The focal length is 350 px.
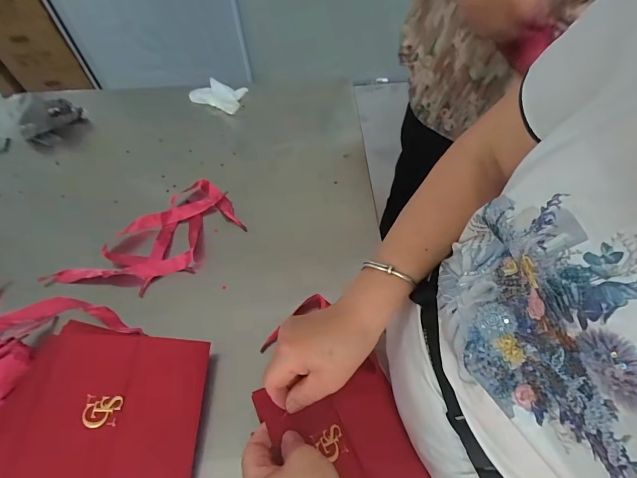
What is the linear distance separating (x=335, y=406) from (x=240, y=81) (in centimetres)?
237.5

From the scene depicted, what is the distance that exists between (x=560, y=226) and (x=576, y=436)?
11.2 centimetres

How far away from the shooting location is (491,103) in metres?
0.592

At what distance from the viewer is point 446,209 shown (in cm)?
32.1

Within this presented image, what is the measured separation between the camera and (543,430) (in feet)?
0.642

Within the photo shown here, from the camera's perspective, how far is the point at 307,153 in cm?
59.5

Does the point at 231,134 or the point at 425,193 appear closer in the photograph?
the point at 425,193

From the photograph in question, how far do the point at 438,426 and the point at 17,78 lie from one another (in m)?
2.499

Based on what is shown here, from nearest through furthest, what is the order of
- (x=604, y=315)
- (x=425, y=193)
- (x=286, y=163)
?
(x=604, y=315)
(x=425, y=193)
(x=286, y=163)

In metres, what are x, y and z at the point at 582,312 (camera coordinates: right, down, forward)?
(0.127, 0.036, 0.167)

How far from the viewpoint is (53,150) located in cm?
63.8

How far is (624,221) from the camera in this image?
0.157 metres

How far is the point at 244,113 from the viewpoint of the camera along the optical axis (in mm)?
668

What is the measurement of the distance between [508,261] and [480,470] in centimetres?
15.9

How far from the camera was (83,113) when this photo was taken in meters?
0.662

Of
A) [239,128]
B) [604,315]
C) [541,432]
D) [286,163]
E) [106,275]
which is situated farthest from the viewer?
[239,128]

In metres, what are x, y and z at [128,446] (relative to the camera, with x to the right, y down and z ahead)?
(-0.176, 0.192, 0.322)

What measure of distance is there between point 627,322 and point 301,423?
267 mm

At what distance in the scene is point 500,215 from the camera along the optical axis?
0.220 metres

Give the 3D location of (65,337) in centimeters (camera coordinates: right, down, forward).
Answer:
(-27.4, 10.6, 37.6)

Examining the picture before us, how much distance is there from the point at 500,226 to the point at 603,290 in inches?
2.74

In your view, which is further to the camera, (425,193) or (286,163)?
(286,163)

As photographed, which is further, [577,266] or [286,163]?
[286,163]
